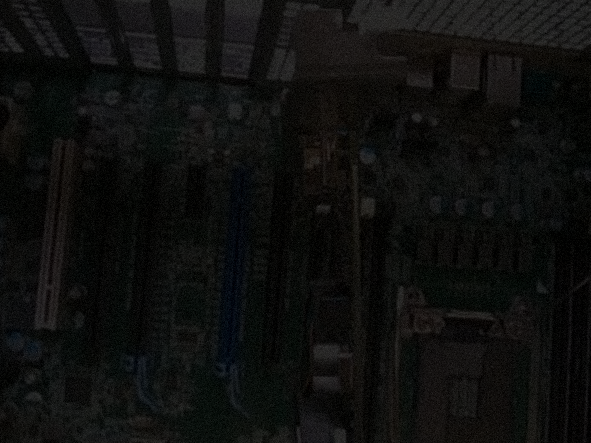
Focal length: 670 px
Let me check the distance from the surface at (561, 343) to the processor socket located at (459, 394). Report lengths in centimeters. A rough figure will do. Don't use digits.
six centimetres
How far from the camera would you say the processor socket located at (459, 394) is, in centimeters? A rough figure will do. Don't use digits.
thirty-two centimetres
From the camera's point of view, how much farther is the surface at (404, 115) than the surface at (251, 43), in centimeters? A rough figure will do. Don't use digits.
six centimetres
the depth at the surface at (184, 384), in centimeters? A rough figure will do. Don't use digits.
thirty-one centimetres
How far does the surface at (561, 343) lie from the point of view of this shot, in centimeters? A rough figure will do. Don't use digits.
thirty-three centimetres
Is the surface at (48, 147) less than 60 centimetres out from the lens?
yes
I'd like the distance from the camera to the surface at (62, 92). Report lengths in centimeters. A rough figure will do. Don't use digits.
thirty-two centimetres
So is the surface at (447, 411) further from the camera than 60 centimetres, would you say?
no
